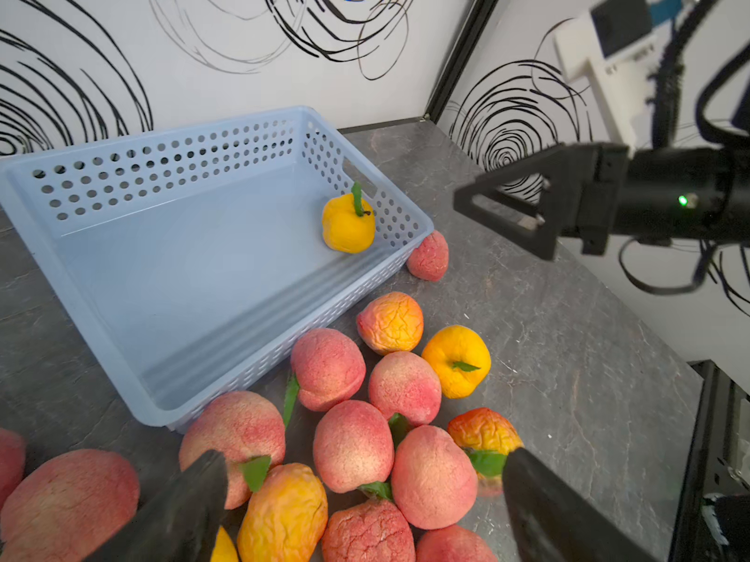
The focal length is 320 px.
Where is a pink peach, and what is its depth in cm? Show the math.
Location: (433, 475)
Opposite edges: (399, 507), (462, 451)
Apparent span = √((462 − 399)² + (507 − 451)²) = 84 px
Actual span ≈ 6.5 cm
Distance from the camera = focal length × actual span / apparent span = 320 × 6.5 / 84 = 24.8 cm
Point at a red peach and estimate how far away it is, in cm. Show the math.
Location: (352, 441)
Opposite edges: (313, 456), (390, 433)
Apparent span = √((390 − 313)² + (456 − 433)²) = 80 px
Actual span ≈ 6.2 cm
Distance from the camera = focal length × actual span / apparent span = 320 × 6.2 / 80 = 24.8 cm
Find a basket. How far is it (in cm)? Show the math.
Location: (170, 225)
Opposite edges: (66, 309), (342, 135)
Apparent span = √((342 − 66)² + (309 − 135)²) = 326 px
Actual span ≈ 34.4 cm
Distance from the camera = focal length × actual span / apparent span = 320 × 34.4 / 326 = 33.8 cm
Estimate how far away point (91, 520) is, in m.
0.180
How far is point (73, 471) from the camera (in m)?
0.191
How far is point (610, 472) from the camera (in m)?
0.380
